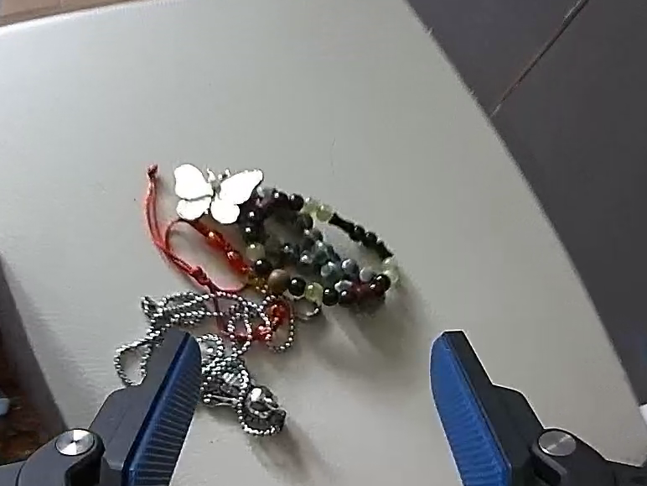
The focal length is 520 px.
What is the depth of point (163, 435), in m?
0.083
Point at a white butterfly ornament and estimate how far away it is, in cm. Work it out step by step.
Pixel: (204, 190)
Opposite edges: (175, 191), (249, 197)
Size in pixels = √((249 - 175)² + (197 - 191)²) = 74 px
Physical size ≈ 3.3 cm
Distance from the camera = focal length × physical size / size in pixels = 520 × 3.3 / 74 = 23.2 cm
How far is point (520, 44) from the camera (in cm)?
64.1
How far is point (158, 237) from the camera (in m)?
0.213
